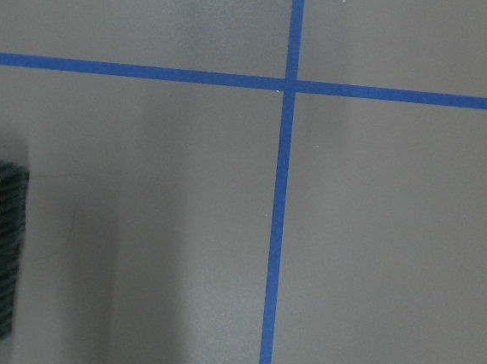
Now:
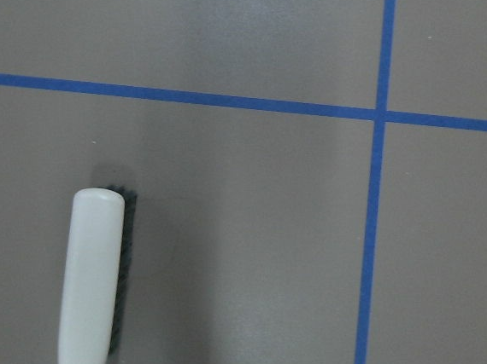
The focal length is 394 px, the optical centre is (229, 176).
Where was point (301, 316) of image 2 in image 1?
[205, 297]
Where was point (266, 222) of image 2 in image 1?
[168, 200]
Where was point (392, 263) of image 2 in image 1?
[301, 241]
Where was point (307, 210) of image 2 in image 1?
[212, 186]
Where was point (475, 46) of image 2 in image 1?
[391, 11]
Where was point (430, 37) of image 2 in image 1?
[343, 2]
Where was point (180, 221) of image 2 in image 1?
[77, 199]
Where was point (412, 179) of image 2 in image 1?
[322, 153]
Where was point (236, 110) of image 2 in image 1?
[135, 80]
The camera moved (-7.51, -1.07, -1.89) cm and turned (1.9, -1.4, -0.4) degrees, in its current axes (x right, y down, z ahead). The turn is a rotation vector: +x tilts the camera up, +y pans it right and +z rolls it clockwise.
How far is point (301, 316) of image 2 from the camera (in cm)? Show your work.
Same point in image 1: (205, 297)
Lens distortion: small
Corrected for the turn = (205, 297) rotated by (-1.9, 1.4, 0.4) degrees = (214, 311)
Disparity in x = 214 − 301 = -87 px
Pixels from centre = 214 − 229 = -15 px
Depth = (focal length × move right − pixels from centre × move ahead) ÷ disparity = (394 × (-7.51) − (-15) × (-1.89)) ÷ (-87) = (-2958.94 − 28.35) ÷ (-87) = -2987.29 ÷ (-87) = 34.3 cm
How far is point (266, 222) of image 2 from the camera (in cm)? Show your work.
Same point in image 1: (168, 200)
Lens distortion: small
Corrected for the turn = (168, 200) rotated by (-1.9, 1.4, 0.4) degrees = (177, 213)
Disparity in x = 177 − 266 = -89 px
Pixels from centre = 177 − 229 = -52 px
Depth = (focal length × move right − pixels from centre × move ahead) ÷ disparity = (394 × (-7.51) − (-52) × (-1.89)) ÷ (-89) = (-2958.94 − 98.28) ÷ (-89) = -3057.22 ÷ (-89) = 34.4 cm
